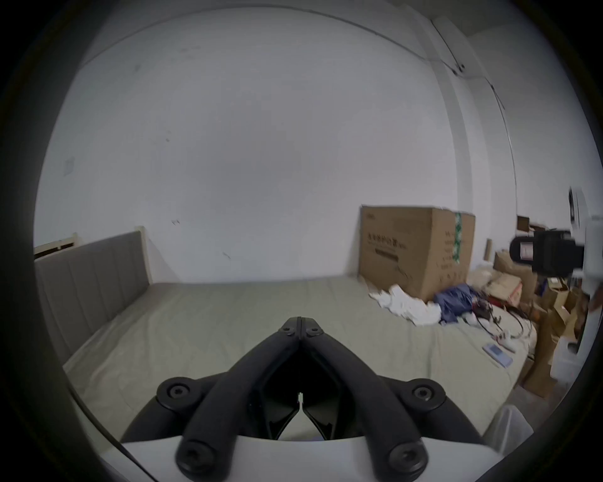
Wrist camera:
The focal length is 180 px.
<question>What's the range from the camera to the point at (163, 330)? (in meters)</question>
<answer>0.50 meters</answer>
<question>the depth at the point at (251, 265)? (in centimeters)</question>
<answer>109 centimeters</answer>
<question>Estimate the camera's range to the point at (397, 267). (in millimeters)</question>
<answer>877 millimeters</answer>
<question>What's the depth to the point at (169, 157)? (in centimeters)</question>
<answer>84 centimeters</answer>
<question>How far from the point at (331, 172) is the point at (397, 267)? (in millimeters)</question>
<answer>724 millimeters</answer>
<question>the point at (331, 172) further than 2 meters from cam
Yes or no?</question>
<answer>no</answer>
